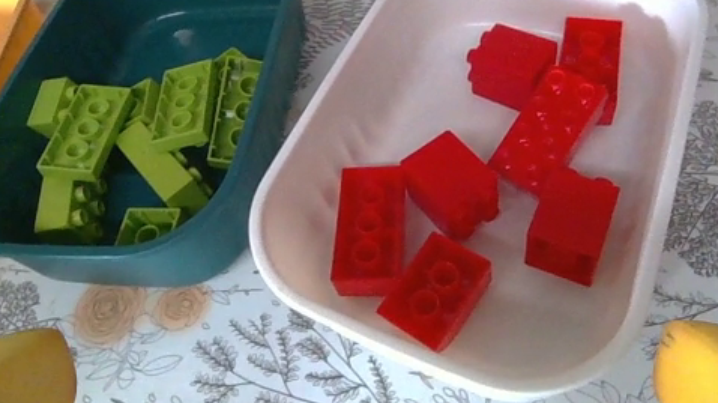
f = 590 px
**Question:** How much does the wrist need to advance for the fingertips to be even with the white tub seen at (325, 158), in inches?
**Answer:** 7.8

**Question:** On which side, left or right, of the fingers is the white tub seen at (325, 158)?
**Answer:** left

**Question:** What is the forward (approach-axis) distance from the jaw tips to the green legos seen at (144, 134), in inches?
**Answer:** 9.4

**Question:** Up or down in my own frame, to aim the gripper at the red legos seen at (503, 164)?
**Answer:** down

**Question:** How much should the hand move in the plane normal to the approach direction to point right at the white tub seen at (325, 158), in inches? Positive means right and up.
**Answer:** (-0.6, -2.6)

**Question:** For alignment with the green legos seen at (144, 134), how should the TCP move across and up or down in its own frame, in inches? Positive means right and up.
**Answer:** (-4.8, -2.9)

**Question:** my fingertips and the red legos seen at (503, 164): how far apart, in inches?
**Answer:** 8.5

